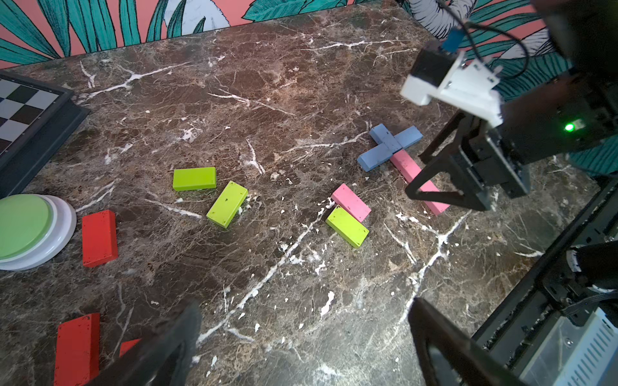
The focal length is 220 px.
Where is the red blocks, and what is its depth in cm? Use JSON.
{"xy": [98, 238], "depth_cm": 26.9}
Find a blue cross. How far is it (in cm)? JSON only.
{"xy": [390, 145], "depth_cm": 40.7}
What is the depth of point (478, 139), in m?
0.192
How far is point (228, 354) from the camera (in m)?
0.253
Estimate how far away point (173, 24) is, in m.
0.473
